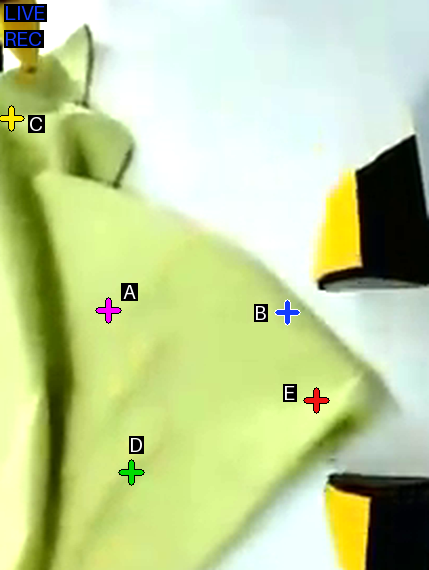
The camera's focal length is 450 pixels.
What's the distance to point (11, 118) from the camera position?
21.3 centimeters
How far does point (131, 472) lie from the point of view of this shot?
15.9 centimeters
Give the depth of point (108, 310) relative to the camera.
18.7 centimeters
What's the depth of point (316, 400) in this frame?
13.5 centimeters
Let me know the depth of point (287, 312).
15.0 centimeters
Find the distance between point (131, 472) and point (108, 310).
6.9 centimeters
